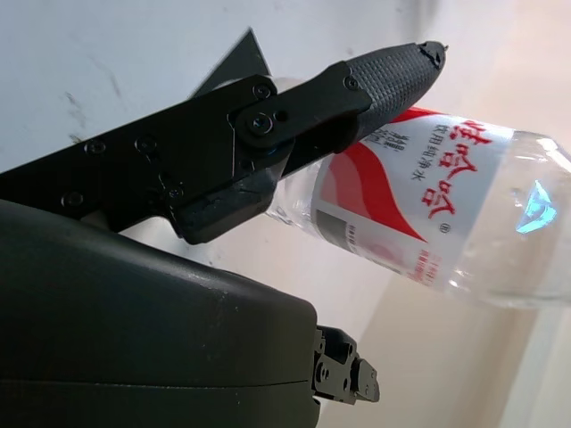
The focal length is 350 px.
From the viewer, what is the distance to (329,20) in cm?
19.7

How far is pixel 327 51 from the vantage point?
0.681 ft

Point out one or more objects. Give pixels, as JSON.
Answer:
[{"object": "red label", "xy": [427, 204]}]

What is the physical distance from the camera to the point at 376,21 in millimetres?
246

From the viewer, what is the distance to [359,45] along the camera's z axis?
0.236 metres
